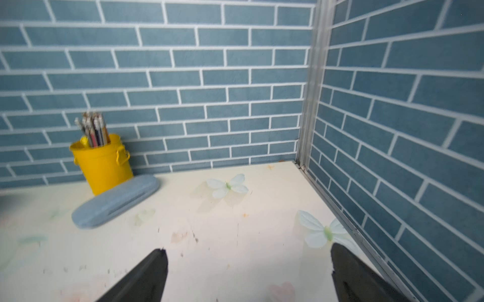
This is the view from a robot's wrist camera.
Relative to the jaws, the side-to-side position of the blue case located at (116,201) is 26.9 centimetres to the left.
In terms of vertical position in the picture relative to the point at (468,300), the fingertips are further up.
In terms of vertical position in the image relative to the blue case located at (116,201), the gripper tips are further down.
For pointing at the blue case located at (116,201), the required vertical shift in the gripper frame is down.
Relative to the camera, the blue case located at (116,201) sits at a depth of 35.4 centimetres.
